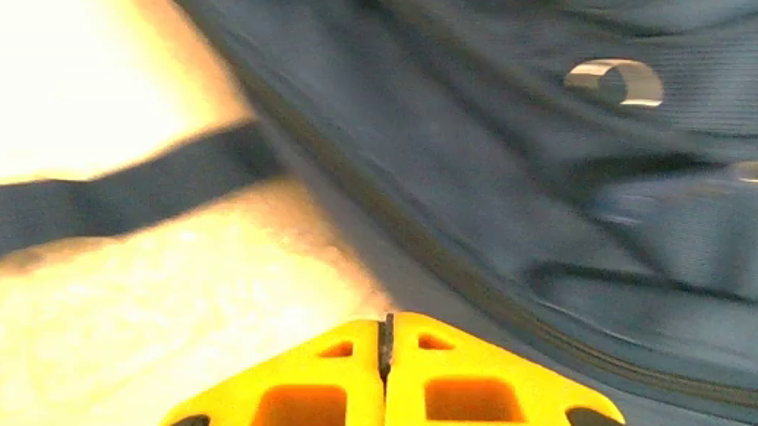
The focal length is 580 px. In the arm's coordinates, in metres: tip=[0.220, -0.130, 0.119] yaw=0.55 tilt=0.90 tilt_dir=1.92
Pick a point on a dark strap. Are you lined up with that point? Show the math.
Dark strap: at (78, 205)
Where the gripper would land, going straight down: (308, 370)
Gap right in the image ≈ -0.080 m
Gap up in the image ≈ 0.049 m
Image right, in the arm's axes = (cos(yaw), sin(yaw)) = (cos(0.55), sin(0.55)) = (0.853, 0.523)
Image up, in the arm's axes = (-sin(yaw), cos(yaw)) = (-0.523, 0.853)
Move = gap right · image right + gap up · image up = -0.080 · (0.853, 0.523) + 0.049 · (-0.523, 0.853) = (-0.094, 0.000) m
Goal = tip + move = (0.220, -0.130) + (-0.094, 0.000) = (0.126, -0.130) m
Distance to move = √((-0.094)² + 0.000²) = 0.094 m
Lined up (within 0.02 m)? 0.094 ≥ 0.02, so no
